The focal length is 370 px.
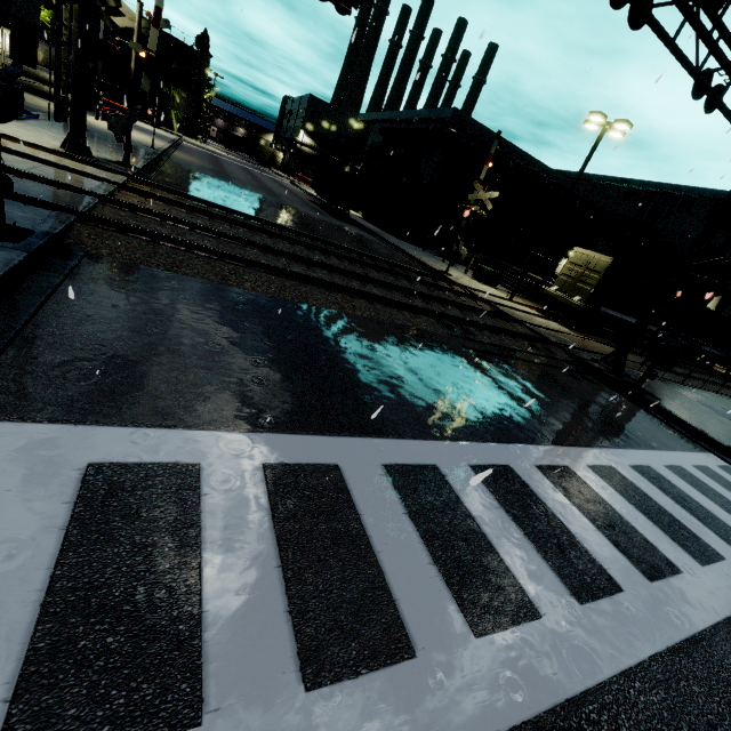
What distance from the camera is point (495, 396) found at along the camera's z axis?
762cm

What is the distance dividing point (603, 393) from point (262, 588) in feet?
39.3

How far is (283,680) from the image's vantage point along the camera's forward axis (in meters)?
2.18

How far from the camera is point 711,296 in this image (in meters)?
10.7

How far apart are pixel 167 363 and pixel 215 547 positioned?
260 centimetres

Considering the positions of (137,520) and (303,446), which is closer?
(137,520)

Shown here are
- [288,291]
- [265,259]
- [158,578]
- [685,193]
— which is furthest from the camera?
[685,193]

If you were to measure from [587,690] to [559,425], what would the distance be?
5.39 m

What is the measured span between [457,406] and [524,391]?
304cm

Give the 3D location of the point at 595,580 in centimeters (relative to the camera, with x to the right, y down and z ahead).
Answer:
(246, 230, 390)

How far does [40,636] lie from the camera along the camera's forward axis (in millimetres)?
1960

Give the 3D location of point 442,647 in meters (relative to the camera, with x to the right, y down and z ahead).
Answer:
(0.57, 2.07, 2.69)

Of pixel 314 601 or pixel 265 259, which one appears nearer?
pixel 314 601

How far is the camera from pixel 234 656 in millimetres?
2193

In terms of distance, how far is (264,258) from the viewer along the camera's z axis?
1013cm

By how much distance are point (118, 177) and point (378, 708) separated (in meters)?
14.7

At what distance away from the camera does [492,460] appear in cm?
531

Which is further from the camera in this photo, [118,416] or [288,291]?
[288,291]

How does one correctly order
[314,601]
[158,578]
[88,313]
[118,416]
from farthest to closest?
[88,313]
[118,416]
[314,601]
[158,578]

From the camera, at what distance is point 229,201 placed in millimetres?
17609

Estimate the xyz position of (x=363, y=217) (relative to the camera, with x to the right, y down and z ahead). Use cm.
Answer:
(-20, -1697, 4194)

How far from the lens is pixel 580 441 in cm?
720

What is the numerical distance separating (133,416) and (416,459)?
10.4 ft
